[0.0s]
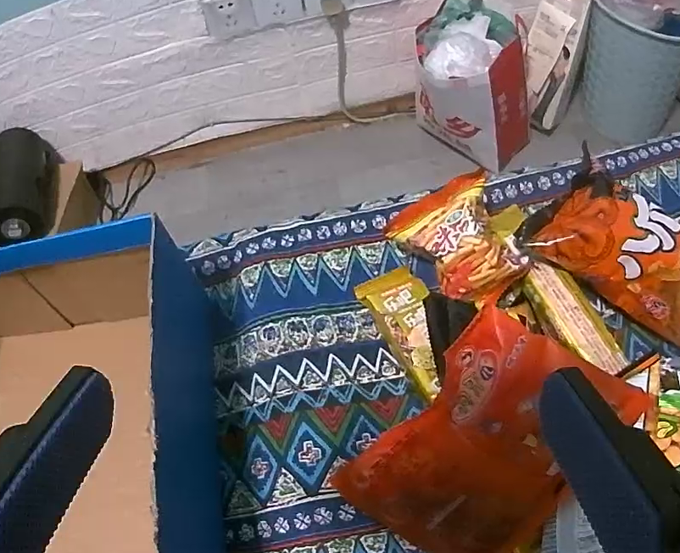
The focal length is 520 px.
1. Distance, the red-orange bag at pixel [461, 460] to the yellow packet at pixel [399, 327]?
111mm
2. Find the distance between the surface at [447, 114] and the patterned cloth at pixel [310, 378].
606mm
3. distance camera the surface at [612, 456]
79mm
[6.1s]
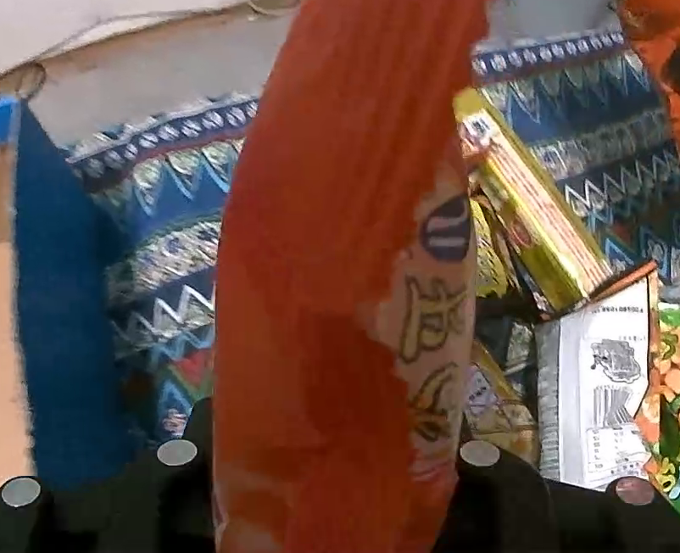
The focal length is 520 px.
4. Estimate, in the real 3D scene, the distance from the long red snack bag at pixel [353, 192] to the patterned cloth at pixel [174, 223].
239mm
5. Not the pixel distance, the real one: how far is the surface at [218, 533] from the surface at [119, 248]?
246mm
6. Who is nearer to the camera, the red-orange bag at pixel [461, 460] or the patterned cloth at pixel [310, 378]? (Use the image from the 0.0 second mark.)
the red-orange bag
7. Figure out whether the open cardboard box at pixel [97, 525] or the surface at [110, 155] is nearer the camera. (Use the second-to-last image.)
the open cardboard box at pixel [97, 525]
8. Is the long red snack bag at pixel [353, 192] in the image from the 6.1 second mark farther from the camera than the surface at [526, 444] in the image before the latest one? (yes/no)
no
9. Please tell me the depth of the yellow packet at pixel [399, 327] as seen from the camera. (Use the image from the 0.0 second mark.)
335mm
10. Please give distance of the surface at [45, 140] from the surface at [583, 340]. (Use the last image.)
277mm
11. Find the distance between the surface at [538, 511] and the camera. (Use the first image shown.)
240mm
